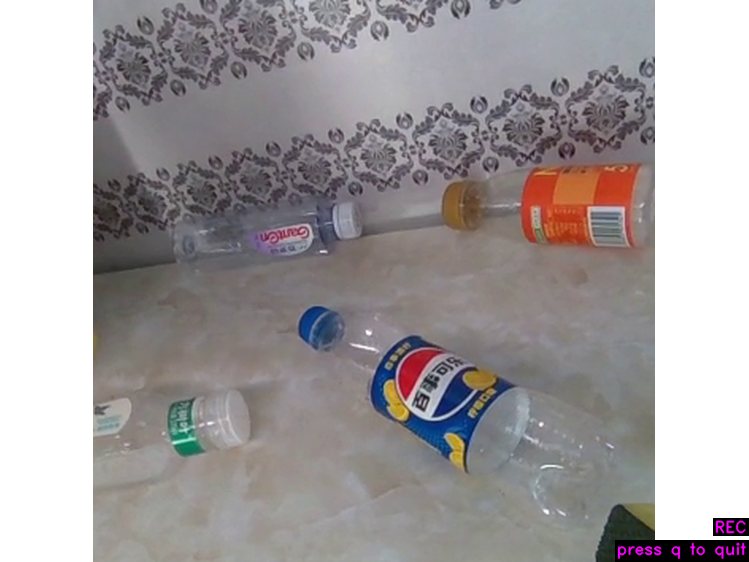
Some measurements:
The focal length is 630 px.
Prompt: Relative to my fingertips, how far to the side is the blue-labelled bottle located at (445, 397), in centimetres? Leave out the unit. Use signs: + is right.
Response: 8.6

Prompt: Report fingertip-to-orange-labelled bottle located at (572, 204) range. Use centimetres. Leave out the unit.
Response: 40.7

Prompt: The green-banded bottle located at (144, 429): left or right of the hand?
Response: left

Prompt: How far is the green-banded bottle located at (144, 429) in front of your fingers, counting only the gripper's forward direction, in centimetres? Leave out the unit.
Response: 28.8

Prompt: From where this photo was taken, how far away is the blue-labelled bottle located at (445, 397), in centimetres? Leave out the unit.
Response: 35.4

